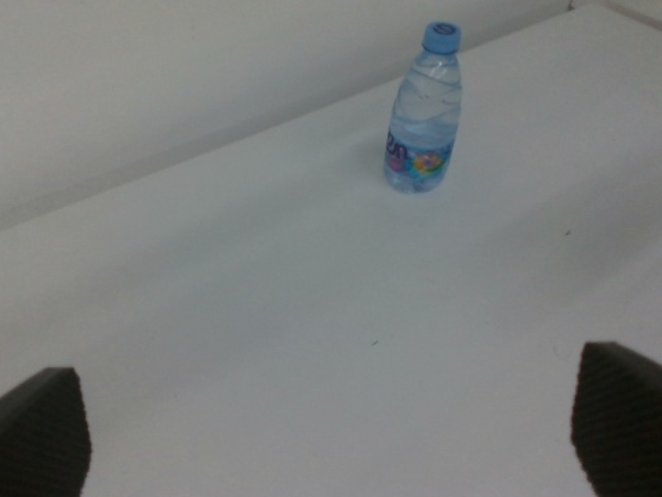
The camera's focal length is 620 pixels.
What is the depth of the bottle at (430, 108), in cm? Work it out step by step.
True size ≈ 6.0 cm
Opposite edges: (394, 101), (458, 114)
Apparent size = √((458 - 394)² + (114 - 101)²) = 65 px
Distance = focal length × true size / apparent size = 620 × 6.0 / 65 = 57.2 cm
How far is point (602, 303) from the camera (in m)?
0.537
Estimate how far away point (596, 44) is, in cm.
83.1
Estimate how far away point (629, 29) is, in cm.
86.2
